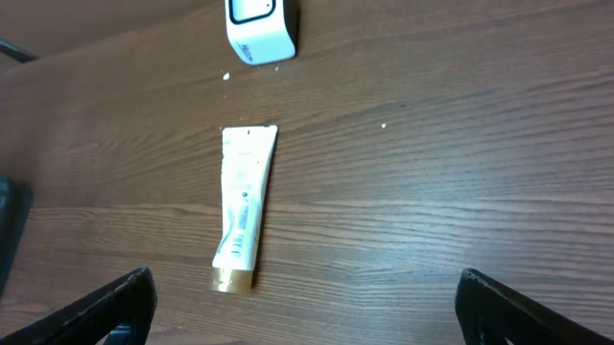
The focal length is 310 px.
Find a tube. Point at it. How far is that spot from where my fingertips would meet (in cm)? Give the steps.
Where the fingertips would meet: at (303, 285), depth ≈ 9.5 cm
Tube: at (247, 142), depth ≈ 42.2 cm
Forward = object depth - fingertip depth = 42.2 - 9.5 = 32.7 cm
Right of the fingertips ≈ -7.6 cm
Down from the fingertips ≈ -7.4 cm
Total distance = √(forward² + right² + down²) = √(32.7² + (-7.6)² + (-7.4)²) = 34.4 cm
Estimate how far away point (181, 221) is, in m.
0.447
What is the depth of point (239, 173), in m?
0.396
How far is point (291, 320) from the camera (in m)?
0.346
